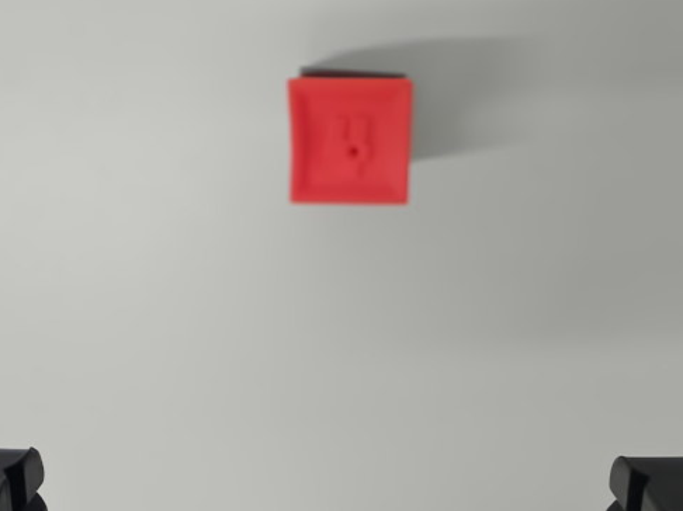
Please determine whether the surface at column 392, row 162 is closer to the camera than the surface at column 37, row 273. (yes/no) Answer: yes
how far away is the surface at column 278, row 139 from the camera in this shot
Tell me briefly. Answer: Maybe 42.1 cm.
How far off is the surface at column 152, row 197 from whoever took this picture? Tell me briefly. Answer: Somewhere near 43.0 cm.
